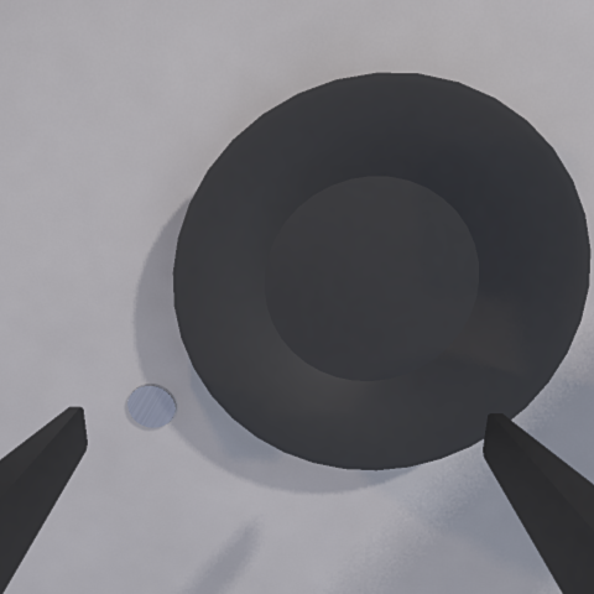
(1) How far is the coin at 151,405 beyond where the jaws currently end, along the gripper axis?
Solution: 62 millimeters
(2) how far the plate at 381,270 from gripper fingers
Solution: 75 millimeters
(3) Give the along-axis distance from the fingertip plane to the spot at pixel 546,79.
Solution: 62 millimeters
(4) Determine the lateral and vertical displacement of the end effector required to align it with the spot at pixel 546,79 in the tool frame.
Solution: 87 millimeters right / 95 millimeters up
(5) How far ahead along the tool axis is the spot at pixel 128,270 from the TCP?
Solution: 64 millimeters
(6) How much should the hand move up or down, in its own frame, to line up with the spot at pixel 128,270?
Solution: 28 millimeters up
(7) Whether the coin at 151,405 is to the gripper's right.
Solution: No
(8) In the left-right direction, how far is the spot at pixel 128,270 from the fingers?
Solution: 60 millimeters left
